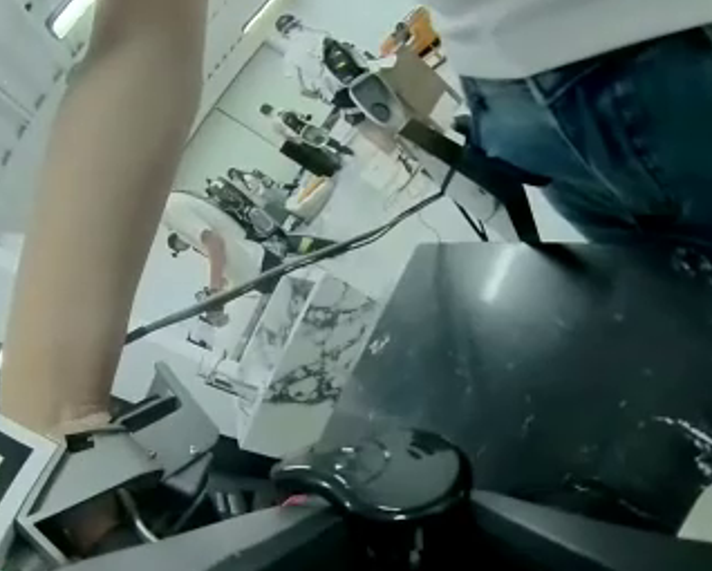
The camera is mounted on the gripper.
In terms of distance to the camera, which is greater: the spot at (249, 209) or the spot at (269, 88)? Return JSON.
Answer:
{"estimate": "spot at (269, 88)"}
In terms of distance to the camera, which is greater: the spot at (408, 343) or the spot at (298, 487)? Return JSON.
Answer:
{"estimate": "spot at (408, 343)"}
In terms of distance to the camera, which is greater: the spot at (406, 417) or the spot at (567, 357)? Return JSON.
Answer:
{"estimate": "spot at (406, 417)"}
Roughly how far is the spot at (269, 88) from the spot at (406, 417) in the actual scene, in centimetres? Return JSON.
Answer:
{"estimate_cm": 610.9}
